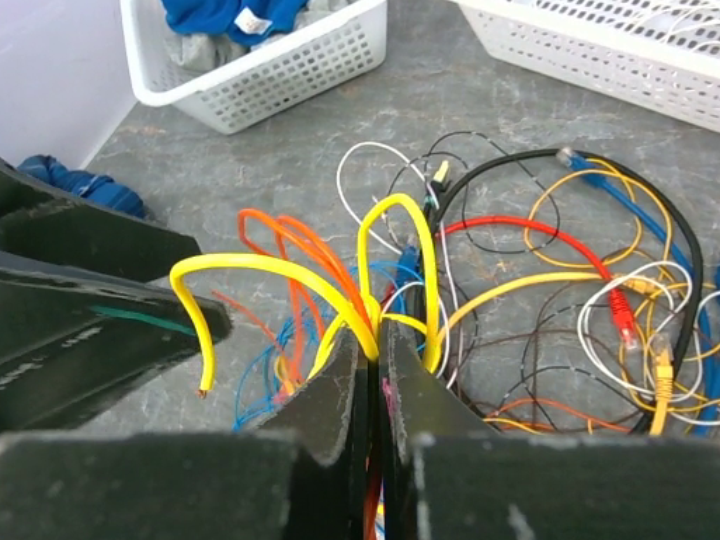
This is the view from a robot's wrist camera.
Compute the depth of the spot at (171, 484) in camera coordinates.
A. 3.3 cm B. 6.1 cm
A. 3.3 cm
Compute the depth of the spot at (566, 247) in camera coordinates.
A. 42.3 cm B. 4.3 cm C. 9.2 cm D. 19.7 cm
A. 42.3 cm
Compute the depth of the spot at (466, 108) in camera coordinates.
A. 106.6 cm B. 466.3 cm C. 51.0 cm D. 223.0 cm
C. 51.0 cm
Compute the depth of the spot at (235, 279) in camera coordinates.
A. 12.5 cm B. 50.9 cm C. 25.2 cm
B. 50.9 cm
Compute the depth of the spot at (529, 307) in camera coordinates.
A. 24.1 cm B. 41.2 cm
B. 41.2 cm
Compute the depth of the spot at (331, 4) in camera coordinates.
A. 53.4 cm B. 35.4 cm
A. 53.4 cm
